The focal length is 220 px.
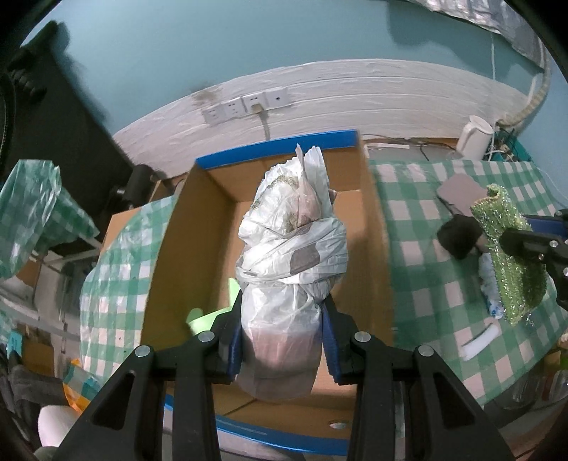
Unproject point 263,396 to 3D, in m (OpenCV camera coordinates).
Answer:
(-0.009, 0.076, 0.084)

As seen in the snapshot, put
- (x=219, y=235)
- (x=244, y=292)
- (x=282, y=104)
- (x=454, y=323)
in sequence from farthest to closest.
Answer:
(x=282, y=104), (x=219, y=235), (x=454, y=323), (x=244, y=292)

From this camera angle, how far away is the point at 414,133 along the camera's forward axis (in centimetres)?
75.6

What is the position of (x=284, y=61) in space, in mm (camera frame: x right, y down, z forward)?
(6, -582, 540)

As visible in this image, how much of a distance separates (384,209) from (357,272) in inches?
4.07

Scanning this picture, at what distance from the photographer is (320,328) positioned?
92mm

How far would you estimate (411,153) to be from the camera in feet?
2.585

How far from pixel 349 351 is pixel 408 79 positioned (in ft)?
2.946

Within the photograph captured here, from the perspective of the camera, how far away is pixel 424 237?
0.855 ft

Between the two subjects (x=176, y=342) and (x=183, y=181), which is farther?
(x=183, y=181)

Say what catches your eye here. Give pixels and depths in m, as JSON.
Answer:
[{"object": "wall sockets", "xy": [249, 104], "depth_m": 0.691}, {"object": "open cardboard box", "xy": [218, 236], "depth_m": 0.324}, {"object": "knotted plastic bag", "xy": [289, 255], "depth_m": 0.089}]

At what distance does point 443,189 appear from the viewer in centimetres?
27.5

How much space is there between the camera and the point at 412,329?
204 millimetres

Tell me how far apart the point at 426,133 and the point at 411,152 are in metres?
0.131

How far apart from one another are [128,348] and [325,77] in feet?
3.015

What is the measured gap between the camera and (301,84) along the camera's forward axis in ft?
2.038

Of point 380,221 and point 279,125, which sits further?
point 279,125

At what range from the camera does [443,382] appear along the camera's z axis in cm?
4.6
